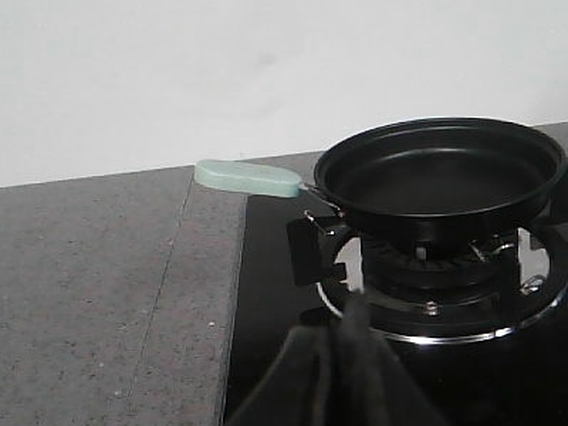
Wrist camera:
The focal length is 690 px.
Point <22, 50> — depth (centimeters)?

70.3 centimeters.

As seen in the photo, which lies farther from the camera: point <29, 298> or point <77, 210>?

Point <77, 210>.

Give me the depth of point <47, 128>. In centimeters, please.

74.0 centimeters.

How much distance separates the camera from point <445, 70> (centimeters)?

71.1 centimeters.

how far away is point <142, 259> from the camera in this shot
In centimeters, please.

58.7 centimeters.

Is the camera more than 78 centimeters away from point <422, 359>? (yes/no)

No.

